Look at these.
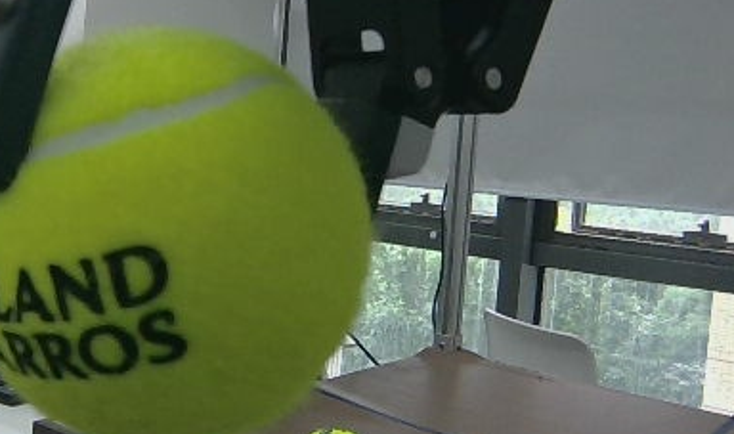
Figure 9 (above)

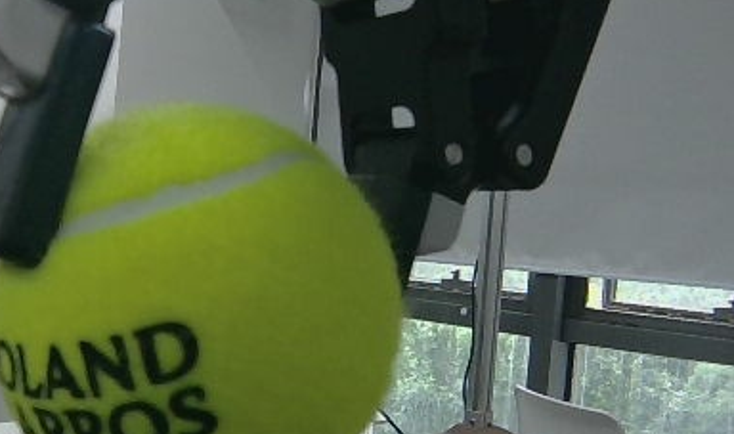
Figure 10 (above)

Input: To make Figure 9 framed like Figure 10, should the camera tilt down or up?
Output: Up.
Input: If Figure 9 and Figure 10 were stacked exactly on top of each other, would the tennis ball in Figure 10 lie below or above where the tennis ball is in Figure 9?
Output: Below.
